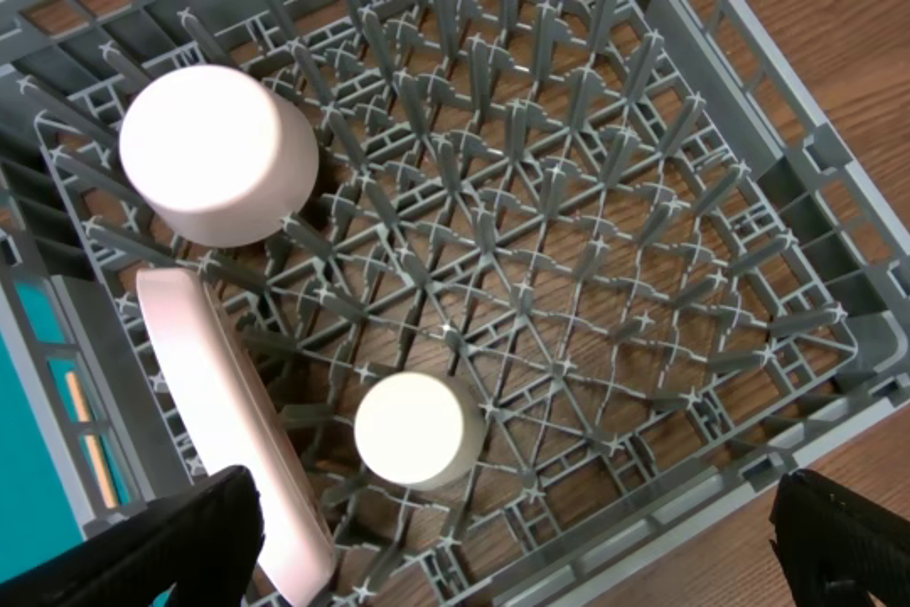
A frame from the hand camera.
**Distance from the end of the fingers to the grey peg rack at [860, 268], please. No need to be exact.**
Around 36 centimeters.

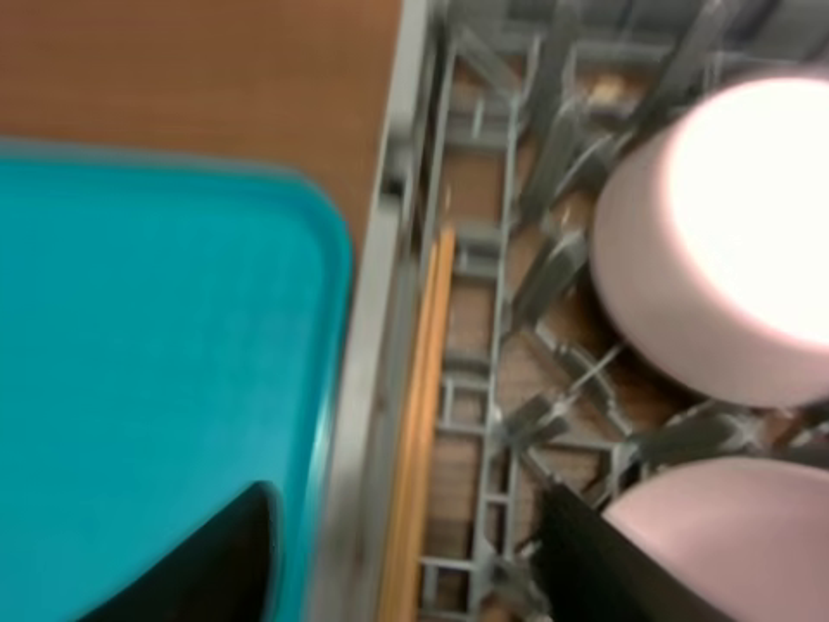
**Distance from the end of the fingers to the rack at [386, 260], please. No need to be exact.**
Around 9 centimeters.

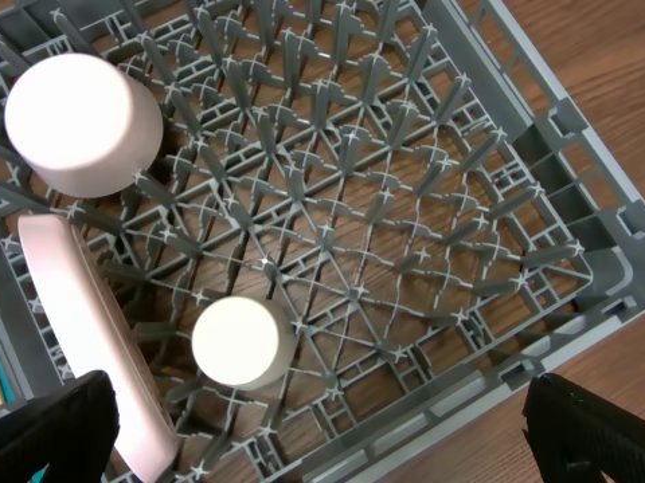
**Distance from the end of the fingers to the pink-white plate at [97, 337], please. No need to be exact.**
Around 16 centimeters.

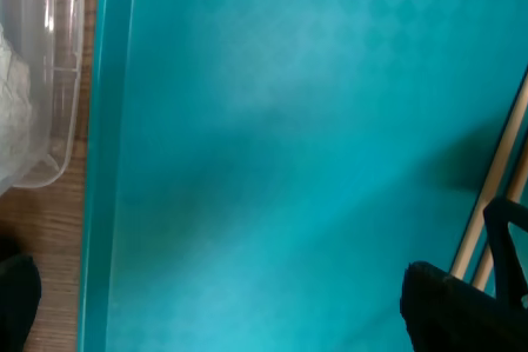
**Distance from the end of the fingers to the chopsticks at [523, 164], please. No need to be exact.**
Around 25 centimeters.

